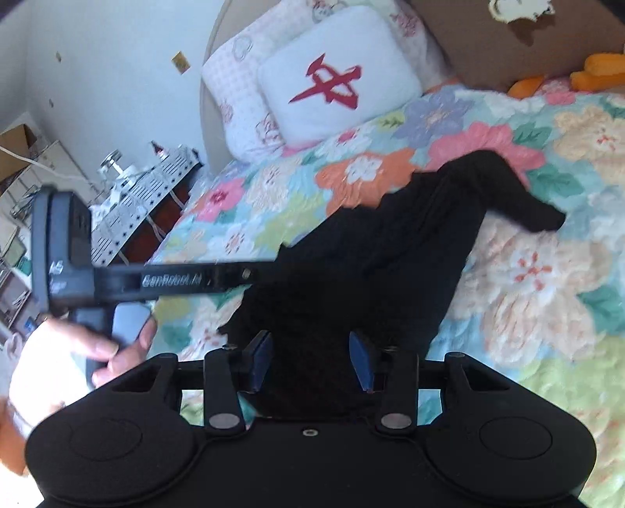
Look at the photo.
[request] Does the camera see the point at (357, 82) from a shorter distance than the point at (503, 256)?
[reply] No.
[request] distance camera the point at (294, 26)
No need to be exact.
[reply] 486 millimetres.
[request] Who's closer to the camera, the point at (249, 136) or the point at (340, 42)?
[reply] The point at (340, 42).
